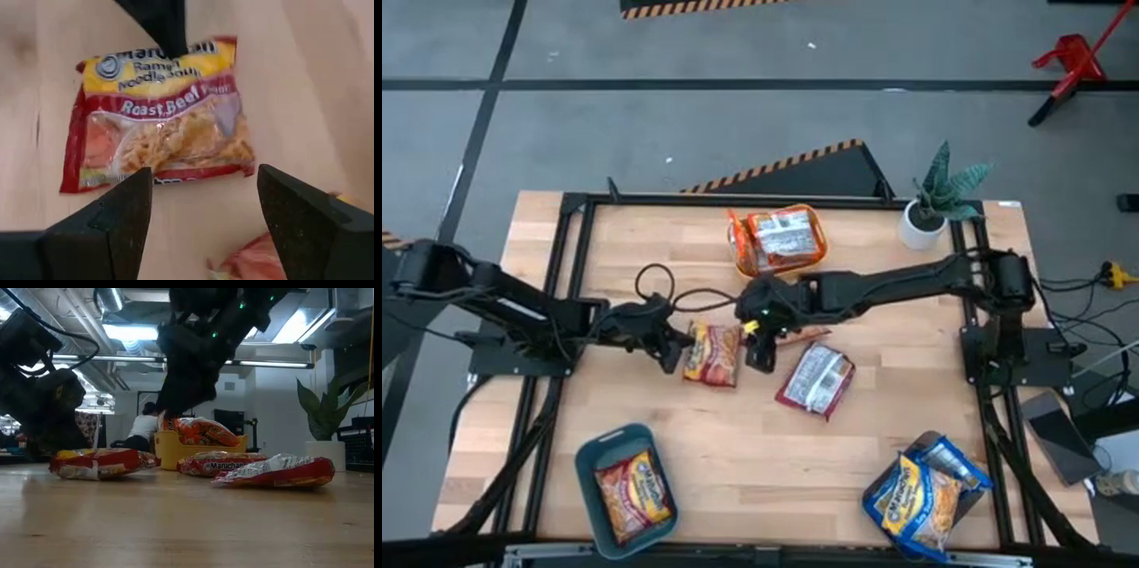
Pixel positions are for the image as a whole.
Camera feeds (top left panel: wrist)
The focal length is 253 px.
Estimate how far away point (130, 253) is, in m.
0.07
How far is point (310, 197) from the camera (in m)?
0.07
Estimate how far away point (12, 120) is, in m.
0.23
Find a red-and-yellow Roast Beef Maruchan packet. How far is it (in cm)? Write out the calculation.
Pixel: (160, 115)
Opposite edges: (71, 121), (242, 105)
Size in the image = sqrt((242 - 71)**2 + (121 - 105)**2) = 172 px
True size ~ 14.8 cm
Depth = focal length * true size / size in the image = 253 * 14.8 / 172 = 21.8 cm
